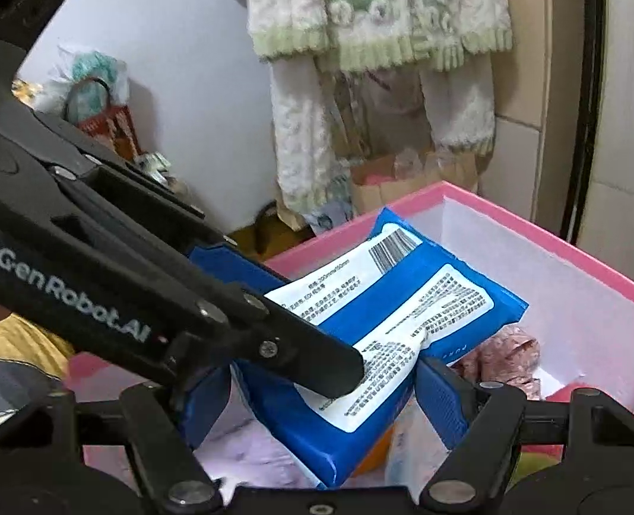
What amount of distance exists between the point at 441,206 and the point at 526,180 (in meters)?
0.866

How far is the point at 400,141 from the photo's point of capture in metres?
1.297

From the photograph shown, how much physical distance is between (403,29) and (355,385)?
75.8cm

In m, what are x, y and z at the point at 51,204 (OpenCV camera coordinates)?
(-0.056, -0.012, 0.082)

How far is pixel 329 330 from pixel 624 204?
872mm

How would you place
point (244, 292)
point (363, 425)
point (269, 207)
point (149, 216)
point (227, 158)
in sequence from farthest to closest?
point (269, 207) → point (227, 158) → point (149, 216) → point (363, 425) → point (244, 292)

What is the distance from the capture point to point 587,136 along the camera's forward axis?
2.459ft

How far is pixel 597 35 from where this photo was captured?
61.2cm

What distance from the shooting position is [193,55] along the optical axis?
1158mm

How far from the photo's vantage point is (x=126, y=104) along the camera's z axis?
1.038 metres

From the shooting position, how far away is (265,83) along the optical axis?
4.344ft

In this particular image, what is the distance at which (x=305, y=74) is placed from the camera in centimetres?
76.2

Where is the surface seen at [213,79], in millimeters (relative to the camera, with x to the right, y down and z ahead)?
(-310, -534, 1226)

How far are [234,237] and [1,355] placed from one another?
0.935 meters

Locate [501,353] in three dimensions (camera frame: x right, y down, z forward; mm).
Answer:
(118, 62, 263)

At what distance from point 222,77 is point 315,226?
1.763 ft

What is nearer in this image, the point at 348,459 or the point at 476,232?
the point at 348,459

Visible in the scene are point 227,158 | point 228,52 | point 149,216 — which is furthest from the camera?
point 227,158

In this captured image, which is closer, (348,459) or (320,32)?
(348,459)

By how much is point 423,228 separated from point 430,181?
67.9 cm

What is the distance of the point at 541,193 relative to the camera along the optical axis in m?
1.039

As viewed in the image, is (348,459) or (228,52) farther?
(228,52)

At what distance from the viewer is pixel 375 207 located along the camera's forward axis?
97.2 cm
